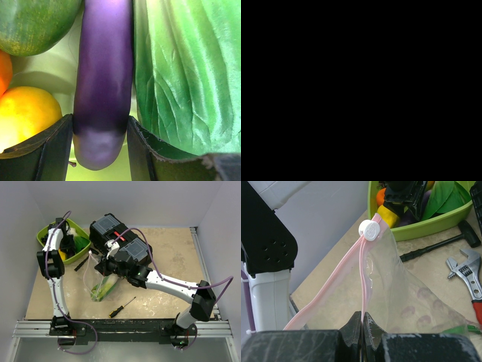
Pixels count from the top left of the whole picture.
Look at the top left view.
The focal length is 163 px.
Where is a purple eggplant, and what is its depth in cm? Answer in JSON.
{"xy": [102, 75], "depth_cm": 11.5}
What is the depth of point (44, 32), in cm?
8.9
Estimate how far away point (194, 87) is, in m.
0.09
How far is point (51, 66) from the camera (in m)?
0.15
